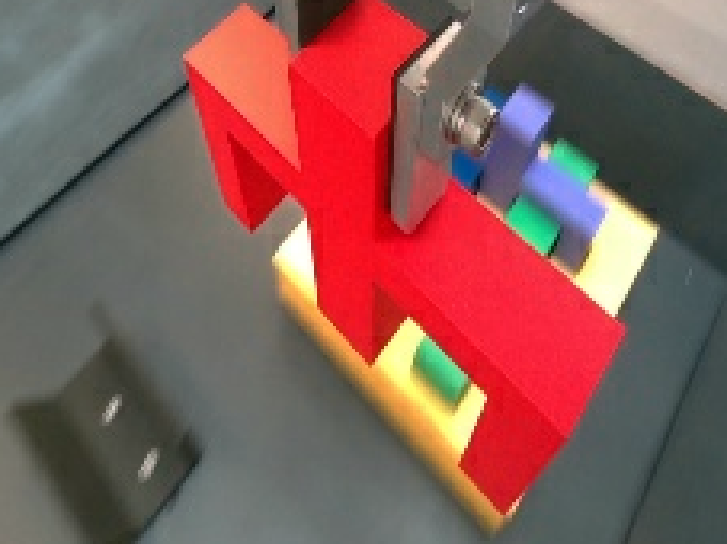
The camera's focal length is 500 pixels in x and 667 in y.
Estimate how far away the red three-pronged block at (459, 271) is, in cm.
15.3
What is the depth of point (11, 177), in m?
0.483
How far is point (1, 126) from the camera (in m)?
0.478
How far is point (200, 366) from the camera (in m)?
0.430
